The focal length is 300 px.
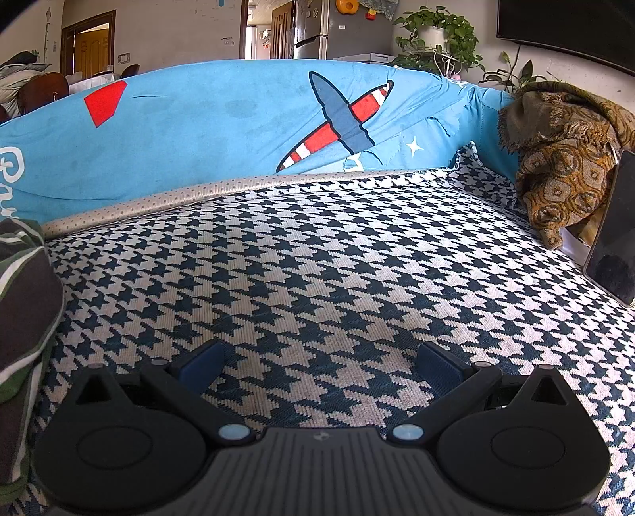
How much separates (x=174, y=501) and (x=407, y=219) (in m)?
0.281

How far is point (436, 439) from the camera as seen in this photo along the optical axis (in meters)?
0.054

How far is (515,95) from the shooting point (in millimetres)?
308

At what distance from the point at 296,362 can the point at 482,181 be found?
428mm

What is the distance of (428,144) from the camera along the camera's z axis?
0.396 meters

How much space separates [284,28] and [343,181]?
431.5cm

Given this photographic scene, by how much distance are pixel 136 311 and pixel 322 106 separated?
1.040 feet

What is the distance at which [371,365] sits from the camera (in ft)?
0.480

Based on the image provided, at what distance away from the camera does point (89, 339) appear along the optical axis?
0.147 m

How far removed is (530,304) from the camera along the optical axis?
0.181 meters

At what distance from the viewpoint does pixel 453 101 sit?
379 millimetres

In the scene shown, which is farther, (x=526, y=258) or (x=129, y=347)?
(x=526, y=258)

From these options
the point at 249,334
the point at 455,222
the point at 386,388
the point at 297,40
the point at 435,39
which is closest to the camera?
the point at 386,388

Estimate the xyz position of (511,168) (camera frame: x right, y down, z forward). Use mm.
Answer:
(279, -157, 345)

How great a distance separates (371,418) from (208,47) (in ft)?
13.769

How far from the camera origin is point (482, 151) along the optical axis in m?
0.384

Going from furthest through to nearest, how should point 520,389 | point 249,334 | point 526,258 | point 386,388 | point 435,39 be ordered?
point 435,39 > point 526,258 > point 249,334 > point 386,388 > point 520,389

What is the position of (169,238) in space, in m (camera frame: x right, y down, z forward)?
(-0.134, -0.034, 0.239)

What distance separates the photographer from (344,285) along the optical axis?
0.196 meters

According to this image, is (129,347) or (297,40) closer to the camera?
(129,347)

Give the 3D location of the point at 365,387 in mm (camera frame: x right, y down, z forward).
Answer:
(22, 54, 137)

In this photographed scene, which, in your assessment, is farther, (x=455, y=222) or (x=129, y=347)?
(x=455, y=222)

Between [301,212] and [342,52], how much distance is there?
6.696 feet
